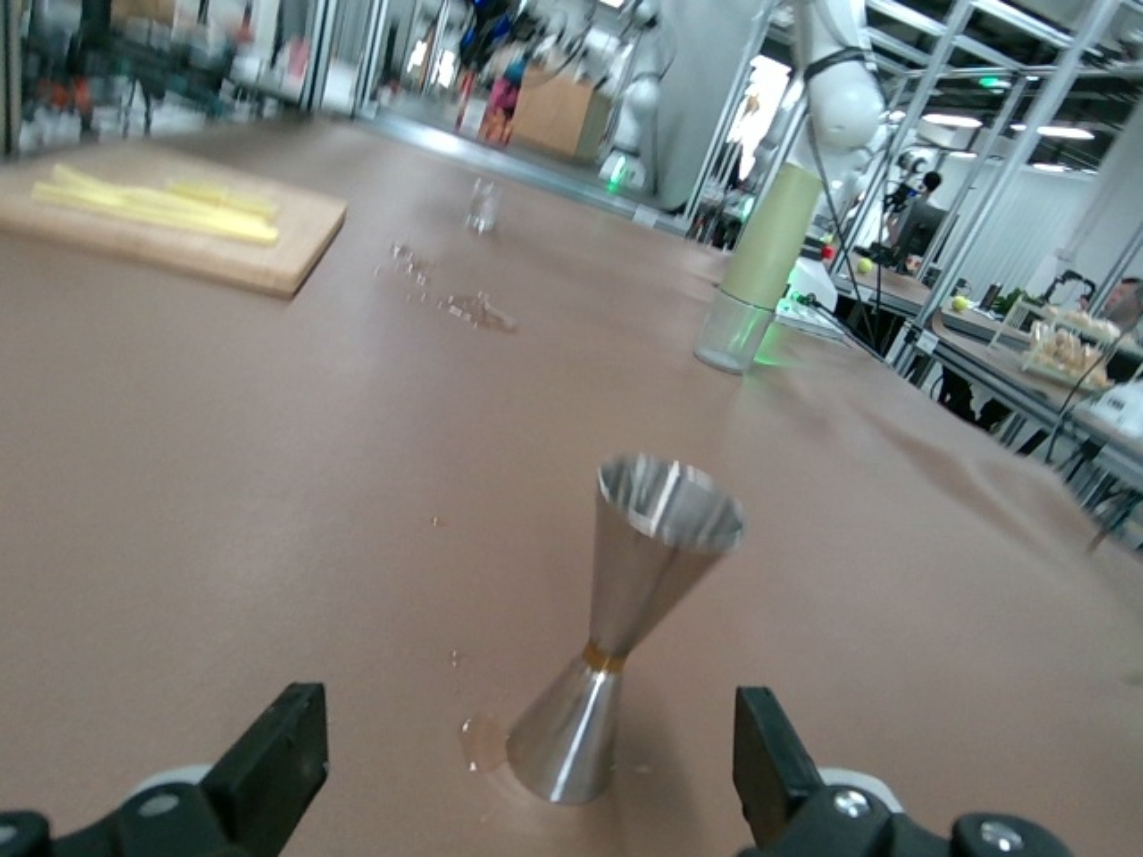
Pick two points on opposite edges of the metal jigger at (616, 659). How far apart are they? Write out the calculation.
Physical span ≈ 12.4 cm
Opposite edges: (568, 801), (683, 465)
Span in pixels = √((683 − 568)² + (801 − 465)²) = 355 px
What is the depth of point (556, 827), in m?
0.227
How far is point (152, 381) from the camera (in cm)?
38.4
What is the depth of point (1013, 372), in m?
1.812
